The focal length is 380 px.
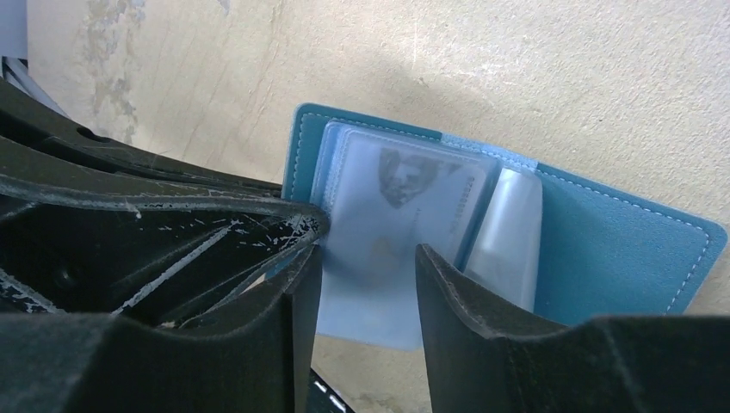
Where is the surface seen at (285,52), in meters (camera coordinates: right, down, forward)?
(-0.048, -0.090, 0.207)

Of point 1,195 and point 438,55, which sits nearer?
point 1,195

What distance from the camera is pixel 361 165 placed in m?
0.134

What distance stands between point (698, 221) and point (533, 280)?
0.178 ft

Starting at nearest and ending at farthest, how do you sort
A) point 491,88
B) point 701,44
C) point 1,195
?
point 1,195 → point 701,44 → point 491,88

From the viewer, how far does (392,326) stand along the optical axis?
6.26 inches

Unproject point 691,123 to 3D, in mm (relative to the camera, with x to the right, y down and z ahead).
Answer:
(102, -28, 117)

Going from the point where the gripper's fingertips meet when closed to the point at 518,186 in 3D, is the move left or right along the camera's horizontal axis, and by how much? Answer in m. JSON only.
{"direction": "right", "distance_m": 0.054}

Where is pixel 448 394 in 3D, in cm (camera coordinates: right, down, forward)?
(1.7, 4.1, 8.4)

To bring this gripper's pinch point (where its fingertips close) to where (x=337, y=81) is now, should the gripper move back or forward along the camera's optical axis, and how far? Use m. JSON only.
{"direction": "forward", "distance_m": 0.041}

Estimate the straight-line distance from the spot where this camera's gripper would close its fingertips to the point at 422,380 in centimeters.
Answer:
8.8

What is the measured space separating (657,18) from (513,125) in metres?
0.053

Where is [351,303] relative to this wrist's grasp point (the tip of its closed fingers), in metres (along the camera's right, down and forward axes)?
(-0.007, 0.022, 0.005)

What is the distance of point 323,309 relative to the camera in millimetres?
155

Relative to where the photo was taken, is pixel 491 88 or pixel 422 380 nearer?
pixel 491 88

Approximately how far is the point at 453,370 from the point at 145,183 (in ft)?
0.328

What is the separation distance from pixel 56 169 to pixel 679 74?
0.605 feet

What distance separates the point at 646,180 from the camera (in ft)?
0.414

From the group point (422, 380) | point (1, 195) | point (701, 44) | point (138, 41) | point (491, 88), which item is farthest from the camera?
point (138, 41)

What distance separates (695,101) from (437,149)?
81 mm

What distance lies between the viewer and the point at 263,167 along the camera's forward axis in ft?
0.764

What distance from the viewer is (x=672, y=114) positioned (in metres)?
0.120

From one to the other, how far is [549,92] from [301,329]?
0.120 meters

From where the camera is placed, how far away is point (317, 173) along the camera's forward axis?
136mm

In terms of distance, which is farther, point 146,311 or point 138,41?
point 138,41

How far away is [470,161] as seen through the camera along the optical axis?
0.135 metres

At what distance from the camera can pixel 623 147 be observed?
12.8 cm
